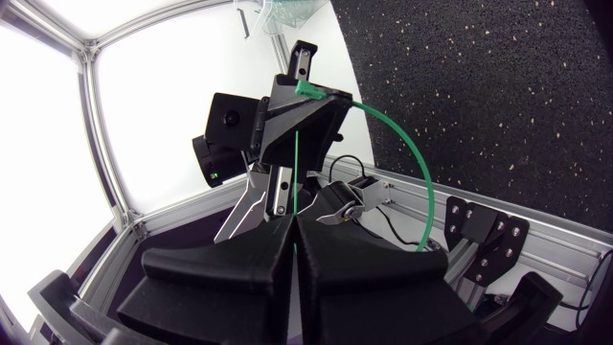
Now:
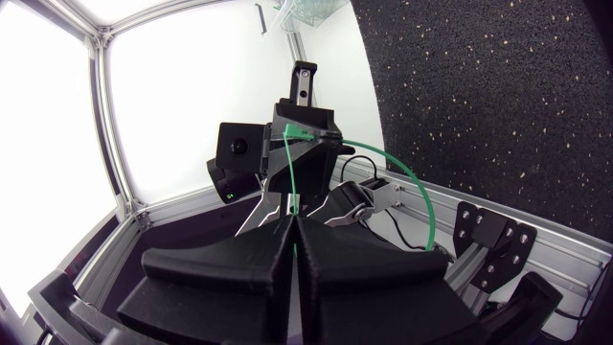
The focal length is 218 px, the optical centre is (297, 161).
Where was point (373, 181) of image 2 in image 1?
[361, 180]
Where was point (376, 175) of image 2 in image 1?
[365, 174]
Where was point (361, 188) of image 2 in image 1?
[350, 187]
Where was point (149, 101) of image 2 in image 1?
[139, 112]
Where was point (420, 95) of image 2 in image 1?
[403, 91]
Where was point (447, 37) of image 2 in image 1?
[427, 31]
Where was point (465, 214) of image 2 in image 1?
[455, 208]
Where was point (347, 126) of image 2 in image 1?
hidden
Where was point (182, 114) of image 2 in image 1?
[171, 123]
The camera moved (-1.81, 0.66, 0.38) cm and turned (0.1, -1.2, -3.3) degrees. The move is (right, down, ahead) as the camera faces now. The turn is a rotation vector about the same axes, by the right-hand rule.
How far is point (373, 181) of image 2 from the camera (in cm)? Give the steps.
In image 1: (361, 180)
Lens distortion: small
Without the rotation = (361, 180) rotated by (-0.1, 1.2, 3.3) degrees = (365, 184)
Parallax in x = 365 − 373 = -8 px, too small to triangulate
Depth ≈ 48.3 cm
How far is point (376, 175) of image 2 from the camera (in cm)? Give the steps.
In image 1: (365, 174)
Lens distortion: small
Without the rotation = (365, 174) rotated by (-0.1, 1.2, 3.3) degrees = (369, 179)
Parallax in x = 369 − 376 = -7 px, too small to triangulate
Depth ≈ 49.3 cm
